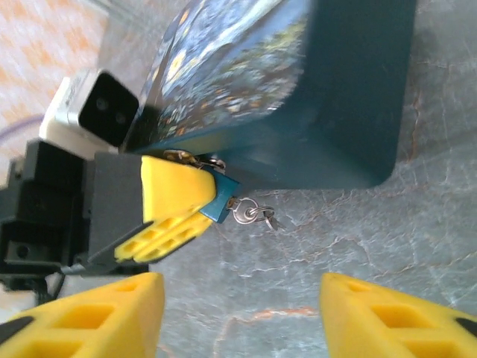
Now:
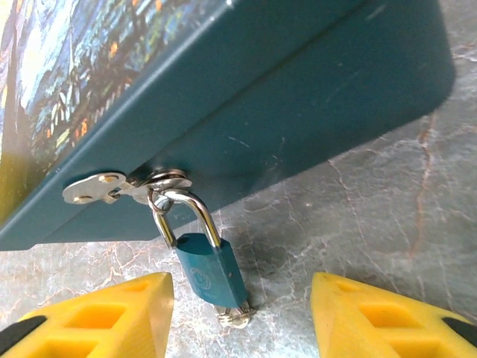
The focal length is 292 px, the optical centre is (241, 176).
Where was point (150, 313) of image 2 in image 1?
on the gripper
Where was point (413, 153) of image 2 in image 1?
[410, 111]
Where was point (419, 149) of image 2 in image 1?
[413, 109]
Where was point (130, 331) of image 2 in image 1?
on the gripper
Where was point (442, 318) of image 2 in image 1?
on the gripper
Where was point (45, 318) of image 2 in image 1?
on the gripper
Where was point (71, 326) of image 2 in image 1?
on the gripper
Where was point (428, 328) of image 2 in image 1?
on the gripper
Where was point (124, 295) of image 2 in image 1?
on the gripper
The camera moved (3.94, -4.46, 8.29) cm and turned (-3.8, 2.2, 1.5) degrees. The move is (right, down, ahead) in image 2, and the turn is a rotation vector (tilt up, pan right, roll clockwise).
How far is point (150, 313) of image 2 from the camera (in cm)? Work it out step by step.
Same point in image 1: it moves with the camera, so can't triangulate
Estimated depth ≈ 7.4 cm
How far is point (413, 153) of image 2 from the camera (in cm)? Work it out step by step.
Same point in image 1: (410, 111)
Lens distortion: small
With the camera's turn undone = (410, 111) rotated by (3.8, -2.2, -1.5) degrees = (396, 88)
Disparity in y = 88 - 153 = -65 px
Pixels from centre = 88 - 176 = -88 px
Depth = (focal length * move down - pixels from centre * move ahead) / disparity = (292 * (-4.46) - (-88) * 8.29) / (-65) = (-1302.32 - (-729.52)) / (-65) = -572.8 / (-65) = 8.8 cm
